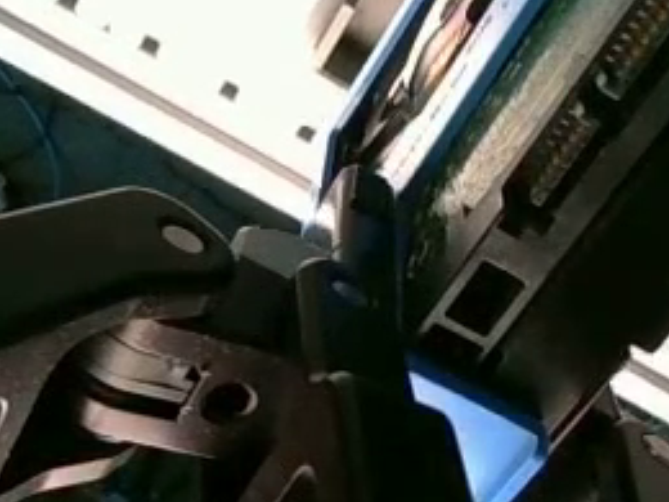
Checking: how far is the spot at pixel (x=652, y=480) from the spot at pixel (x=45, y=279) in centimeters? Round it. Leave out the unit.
7
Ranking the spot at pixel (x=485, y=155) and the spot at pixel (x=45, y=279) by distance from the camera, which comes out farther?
spot at pixel (x=485, y=155)
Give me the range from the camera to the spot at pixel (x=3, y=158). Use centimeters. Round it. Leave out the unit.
142
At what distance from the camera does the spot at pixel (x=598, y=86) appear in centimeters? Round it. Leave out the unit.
12
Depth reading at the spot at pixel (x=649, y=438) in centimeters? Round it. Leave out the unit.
13
